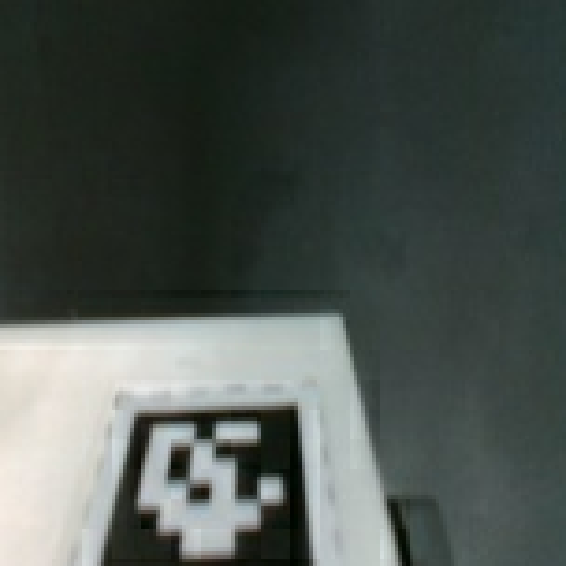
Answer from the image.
Taking depth into account, point column 158, row 102 and point column 322, row 121 are 3.7 cm apart.
As the crow flies, point column 214, row 258 to point column 418, row 173 is 4.9 cm.
From where the picture was taken, point column 322, row 121 is about 13.2 cm away.
